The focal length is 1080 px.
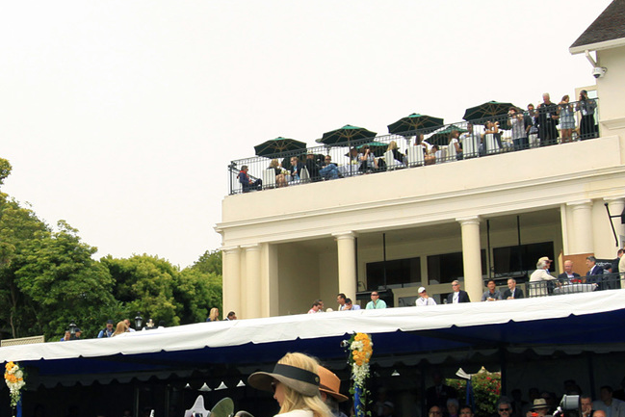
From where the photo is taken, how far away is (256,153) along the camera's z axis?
32.2 metres

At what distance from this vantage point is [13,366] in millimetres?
17309

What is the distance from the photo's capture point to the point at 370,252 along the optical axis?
104 feet

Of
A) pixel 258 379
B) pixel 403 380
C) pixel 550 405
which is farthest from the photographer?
pixel 403 380

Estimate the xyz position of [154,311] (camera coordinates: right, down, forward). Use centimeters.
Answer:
(-663, 434, 4479)

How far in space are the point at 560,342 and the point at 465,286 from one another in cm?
900

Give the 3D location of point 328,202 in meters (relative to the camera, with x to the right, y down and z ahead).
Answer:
(0.42, -0.15, 30.13)

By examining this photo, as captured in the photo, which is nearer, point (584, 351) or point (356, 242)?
point (584, 351)

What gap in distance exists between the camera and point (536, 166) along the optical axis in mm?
27807

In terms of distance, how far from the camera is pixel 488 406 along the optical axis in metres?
16.2

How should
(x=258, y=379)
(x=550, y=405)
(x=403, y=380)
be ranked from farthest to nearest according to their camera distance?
(x=403, y=380)
(x=550, y=405)
(x=258, y=379)

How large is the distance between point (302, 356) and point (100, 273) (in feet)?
119

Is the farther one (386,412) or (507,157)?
(507,157)

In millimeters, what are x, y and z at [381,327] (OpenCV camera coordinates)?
(956, 1685, 15345)

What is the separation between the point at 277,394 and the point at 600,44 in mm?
23828

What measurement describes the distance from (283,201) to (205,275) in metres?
25.5

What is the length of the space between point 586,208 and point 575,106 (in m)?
2.79

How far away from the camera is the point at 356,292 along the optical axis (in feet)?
99.2

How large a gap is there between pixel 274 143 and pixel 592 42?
924cm

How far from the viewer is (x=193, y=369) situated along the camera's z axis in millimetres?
22142

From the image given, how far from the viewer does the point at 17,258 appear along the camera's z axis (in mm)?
39971

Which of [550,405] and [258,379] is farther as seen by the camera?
[550,405]

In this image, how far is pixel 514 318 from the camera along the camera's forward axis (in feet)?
48.3
